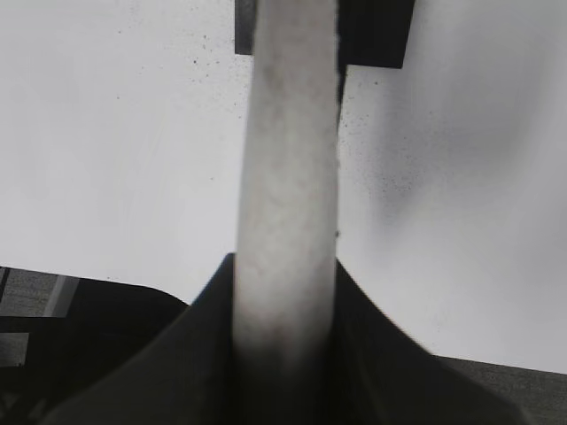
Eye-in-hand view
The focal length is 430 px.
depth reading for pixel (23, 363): 52 cm
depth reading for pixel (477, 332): 28 cm
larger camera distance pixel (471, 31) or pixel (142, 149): pixel (142, 149)
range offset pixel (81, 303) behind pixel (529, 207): 32 cm
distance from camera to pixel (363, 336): 8 cm
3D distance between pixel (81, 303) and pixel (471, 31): 53 cm
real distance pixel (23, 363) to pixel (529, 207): 56 cm
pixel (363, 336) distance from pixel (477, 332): 24 cm
